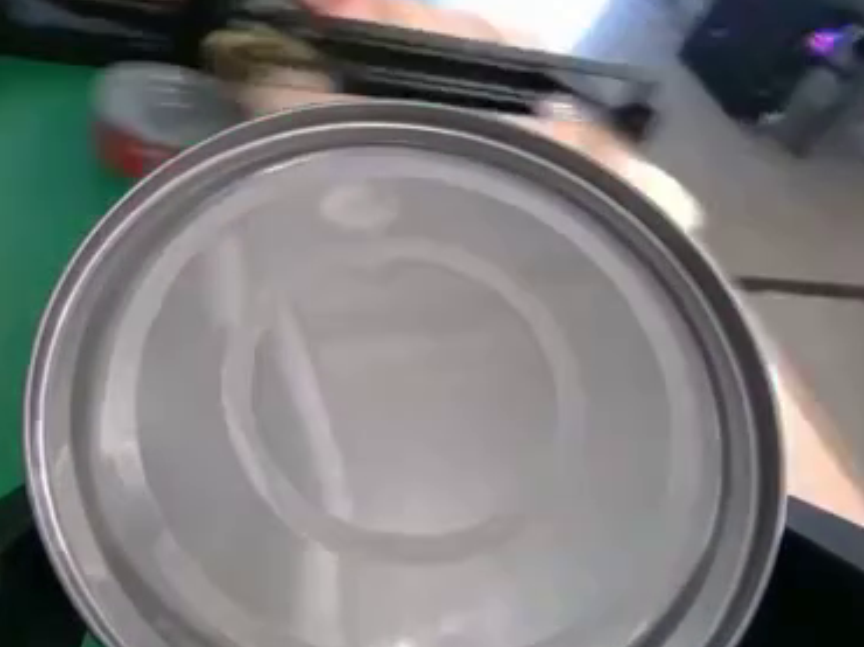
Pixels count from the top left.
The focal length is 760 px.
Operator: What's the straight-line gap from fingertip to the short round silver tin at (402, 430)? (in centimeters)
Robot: ~2.6 cm
